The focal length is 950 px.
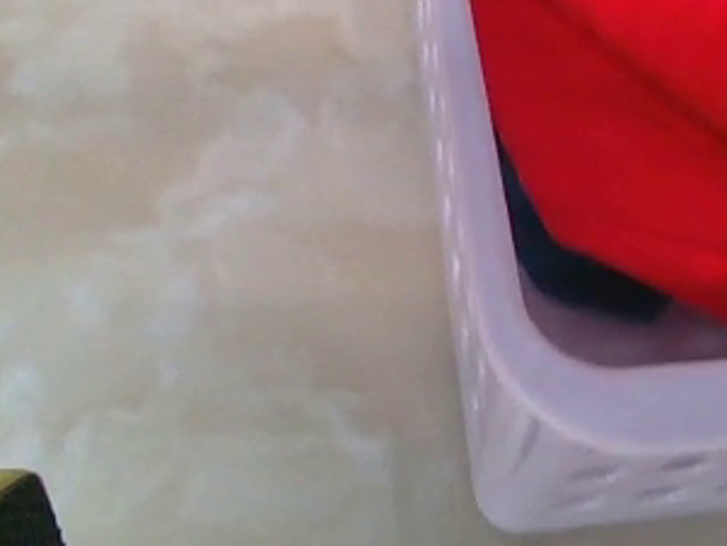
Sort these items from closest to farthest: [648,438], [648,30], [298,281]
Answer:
[648,438], [648,30], [298,281]

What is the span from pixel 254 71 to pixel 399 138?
4.2cm

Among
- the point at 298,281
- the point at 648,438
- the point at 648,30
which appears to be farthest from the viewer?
the point at 298,281

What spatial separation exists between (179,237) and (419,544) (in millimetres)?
84

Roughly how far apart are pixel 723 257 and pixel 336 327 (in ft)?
0.267

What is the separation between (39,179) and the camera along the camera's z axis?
0.225 m

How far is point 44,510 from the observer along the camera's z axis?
10.2 centimetres

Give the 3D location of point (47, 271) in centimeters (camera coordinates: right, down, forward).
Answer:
(-6.5, -0.1, 21.3)

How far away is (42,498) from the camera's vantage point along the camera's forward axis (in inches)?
3.99

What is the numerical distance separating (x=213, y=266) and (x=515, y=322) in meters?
0.112

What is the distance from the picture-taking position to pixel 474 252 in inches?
4.74

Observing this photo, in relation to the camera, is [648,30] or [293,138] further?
[293,138]

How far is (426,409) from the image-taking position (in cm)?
19.7

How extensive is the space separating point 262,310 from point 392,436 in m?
0.039

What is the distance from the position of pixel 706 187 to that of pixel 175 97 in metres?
0.130

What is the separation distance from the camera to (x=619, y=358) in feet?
0.657

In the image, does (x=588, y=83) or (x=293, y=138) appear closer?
(x=588, y=83)

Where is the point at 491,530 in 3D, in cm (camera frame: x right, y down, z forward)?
(2.5, 4.8, 18.5)

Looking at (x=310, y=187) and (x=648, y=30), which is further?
(x=310, y=187)

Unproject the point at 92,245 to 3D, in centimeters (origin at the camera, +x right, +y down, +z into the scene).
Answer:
(-5.7, -0.7, 21.7)

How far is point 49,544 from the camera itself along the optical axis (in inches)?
4.04

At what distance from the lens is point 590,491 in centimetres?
15.5

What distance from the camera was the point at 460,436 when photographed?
0.194 metres
